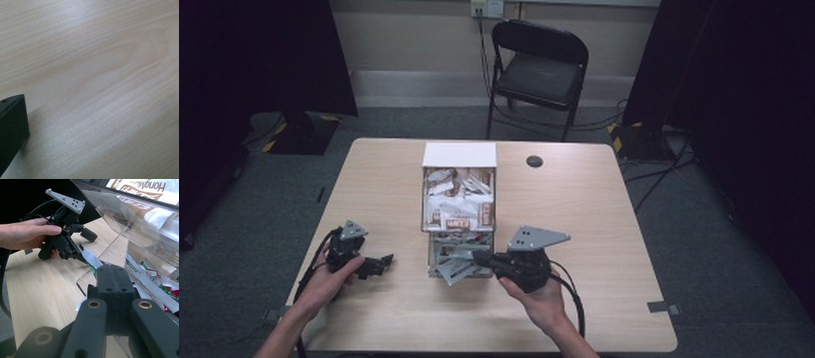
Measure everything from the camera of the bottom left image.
Is it pixel (88,234) or pixel (102,288) that's farther from the camera?
Options: pixel (102,288) | pixel (88,234)

pixel (88,234)

Give me the depth of pixel (70,280).
Options: 727 millimetres | 342 millimetres

342 millimetres

Depth estimate for pixel (97,201), please.
Options: 141 millimetres | 283 millimetres

141 millimetres

Depth of pixel (95,230) from the viewer?
Options: 833 millimetres | 488 millimetres

488 millimetres

Work out how much farther pixel (126,299) lies from the camera than pixel (152,320) does.

21 millimetres

